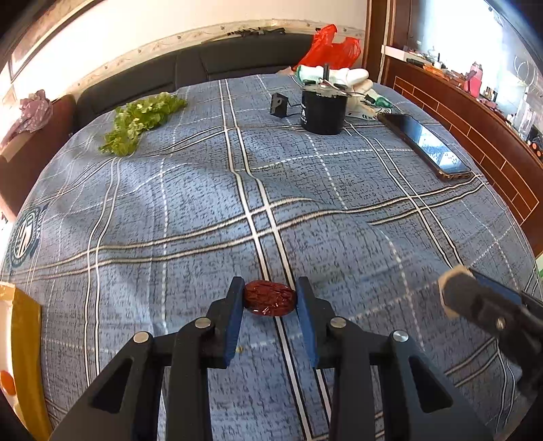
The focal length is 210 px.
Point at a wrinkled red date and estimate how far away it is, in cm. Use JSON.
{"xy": [269, 299], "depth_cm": 10.7}
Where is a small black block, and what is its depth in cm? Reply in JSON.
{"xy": [278, 104], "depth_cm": 23.7}
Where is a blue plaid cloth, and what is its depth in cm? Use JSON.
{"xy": [204, 210], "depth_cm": 15.6}
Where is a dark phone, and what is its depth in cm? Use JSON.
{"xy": [424, 144], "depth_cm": 20.6}
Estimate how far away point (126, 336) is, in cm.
10.2
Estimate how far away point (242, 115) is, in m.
0.267
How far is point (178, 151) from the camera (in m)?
0.215
